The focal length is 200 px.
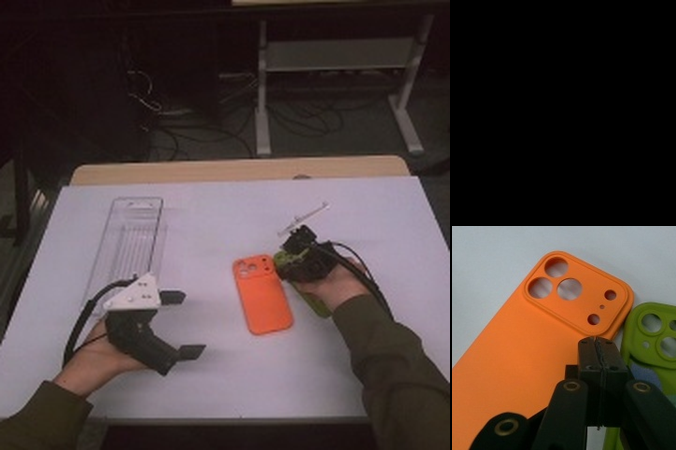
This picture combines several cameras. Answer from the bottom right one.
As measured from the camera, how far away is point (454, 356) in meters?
0.15

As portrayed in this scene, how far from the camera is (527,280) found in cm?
14.4

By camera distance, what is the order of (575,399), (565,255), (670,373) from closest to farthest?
(575,399)
(670,373)
(565,255)

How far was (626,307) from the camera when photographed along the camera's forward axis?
12.8 centimetres

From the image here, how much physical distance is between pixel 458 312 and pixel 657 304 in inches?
5.70

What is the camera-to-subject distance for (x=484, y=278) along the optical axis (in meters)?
0.17

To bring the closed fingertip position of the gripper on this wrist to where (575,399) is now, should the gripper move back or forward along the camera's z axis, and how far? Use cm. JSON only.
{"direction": "back", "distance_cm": 4.9}

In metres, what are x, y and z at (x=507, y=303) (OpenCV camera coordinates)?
(-0.039, -0.024, 0.143)

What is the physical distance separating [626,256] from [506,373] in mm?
121

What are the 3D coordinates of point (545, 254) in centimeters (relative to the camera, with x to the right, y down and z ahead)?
(-1.3, -6.1, 15.0)

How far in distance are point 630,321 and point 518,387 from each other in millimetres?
80

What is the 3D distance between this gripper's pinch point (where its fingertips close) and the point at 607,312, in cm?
3.2

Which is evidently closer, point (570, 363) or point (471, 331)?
point (570, 363)

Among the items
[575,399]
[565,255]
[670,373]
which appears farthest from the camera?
[565,255]

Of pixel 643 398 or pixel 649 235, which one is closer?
pixel 643 398

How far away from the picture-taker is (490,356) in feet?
0.44

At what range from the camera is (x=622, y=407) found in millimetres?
73

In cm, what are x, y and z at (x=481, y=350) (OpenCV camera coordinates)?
(-5.4, 0.8, 13.6)

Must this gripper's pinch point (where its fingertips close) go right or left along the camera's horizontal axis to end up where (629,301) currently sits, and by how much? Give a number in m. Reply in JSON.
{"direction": "right", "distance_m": 0.028}

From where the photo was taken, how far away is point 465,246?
17.8 centimetres

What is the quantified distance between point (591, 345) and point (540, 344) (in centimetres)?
4.5

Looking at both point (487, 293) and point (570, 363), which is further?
point (487, 293)

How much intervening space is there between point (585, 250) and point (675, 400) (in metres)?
0.12

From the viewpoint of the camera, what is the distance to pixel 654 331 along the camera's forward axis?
0.403 feet

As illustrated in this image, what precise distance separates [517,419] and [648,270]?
0.14 m

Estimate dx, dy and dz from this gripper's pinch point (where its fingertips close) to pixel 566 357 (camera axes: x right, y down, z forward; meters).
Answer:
(-0.013, 0.003, 0.013)

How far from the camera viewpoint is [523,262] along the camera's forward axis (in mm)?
164
